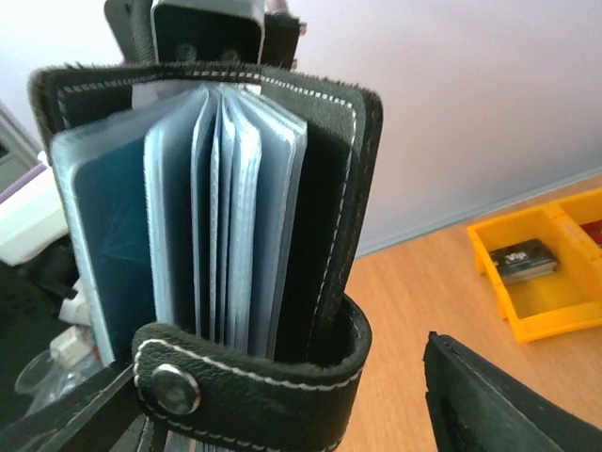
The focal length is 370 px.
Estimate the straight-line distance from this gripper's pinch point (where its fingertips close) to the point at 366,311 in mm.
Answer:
558

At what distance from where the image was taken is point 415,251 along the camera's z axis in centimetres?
68.7

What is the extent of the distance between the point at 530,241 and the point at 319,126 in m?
0.621

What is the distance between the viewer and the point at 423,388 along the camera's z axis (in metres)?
0.495

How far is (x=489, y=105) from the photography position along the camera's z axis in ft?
2.104

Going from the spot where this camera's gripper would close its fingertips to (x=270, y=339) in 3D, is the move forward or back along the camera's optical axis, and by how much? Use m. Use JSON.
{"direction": "back", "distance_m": 0.022}

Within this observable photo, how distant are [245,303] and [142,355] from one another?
20 mm

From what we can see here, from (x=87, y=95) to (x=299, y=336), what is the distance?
0.213 ft

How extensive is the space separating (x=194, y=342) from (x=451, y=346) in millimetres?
56

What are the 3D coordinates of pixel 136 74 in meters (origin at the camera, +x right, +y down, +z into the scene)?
(-0.037, -0.034, 0.084)

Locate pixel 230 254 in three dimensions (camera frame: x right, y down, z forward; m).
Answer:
(-0.012, 0.006, 0.066)

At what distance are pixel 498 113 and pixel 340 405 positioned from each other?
0.714 metres

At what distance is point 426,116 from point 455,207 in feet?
0.713

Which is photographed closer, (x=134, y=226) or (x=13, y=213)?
(x=134, y=226)

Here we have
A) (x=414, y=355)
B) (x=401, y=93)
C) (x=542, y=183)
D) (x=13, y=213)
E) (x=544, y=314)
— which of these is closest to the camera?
(x=13, y=213)

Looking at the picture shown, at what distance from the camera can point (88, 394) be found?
2.45 inches

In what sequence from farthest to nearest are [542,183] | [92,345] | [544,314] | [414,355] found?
[92,345], [542,183], [414,355], [544,314]

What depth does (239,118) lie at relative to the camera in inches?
2.61

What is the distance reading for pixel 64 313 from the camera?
0.406 metres

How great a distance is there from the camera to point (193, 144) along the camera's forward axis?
0.205ft

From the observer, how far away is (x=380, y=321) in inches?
23.71

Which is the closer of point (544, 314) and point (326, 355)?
point (326, 355)

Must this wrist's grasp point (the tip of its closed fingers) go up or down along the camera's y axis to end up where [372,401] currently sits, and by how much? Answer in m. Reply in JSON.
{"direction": "down", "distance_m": 0.213}

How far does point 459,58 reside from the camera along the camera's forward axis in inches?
23.31

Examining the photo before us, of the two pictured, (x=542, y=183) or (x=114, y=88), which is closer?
(x=114, y=88)

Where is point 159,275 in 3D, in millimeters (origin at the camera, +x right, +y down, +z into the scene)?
(-24, 9, 65)

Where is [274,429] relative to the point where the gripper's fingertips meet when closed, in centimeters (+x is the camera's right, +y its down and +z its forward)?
(-0.5, 0.3, -3.1)
